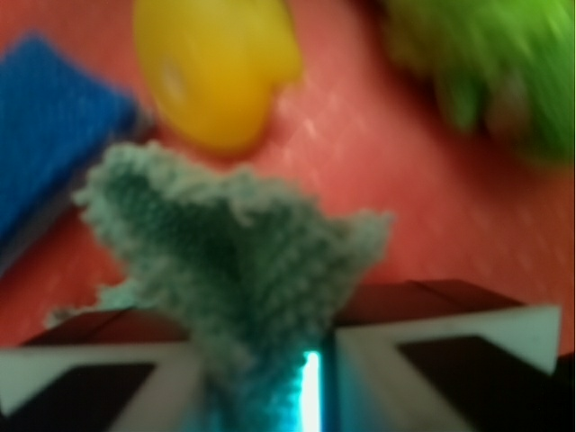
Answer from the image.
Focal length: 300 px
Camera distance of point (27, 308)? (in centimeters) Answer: 7.7
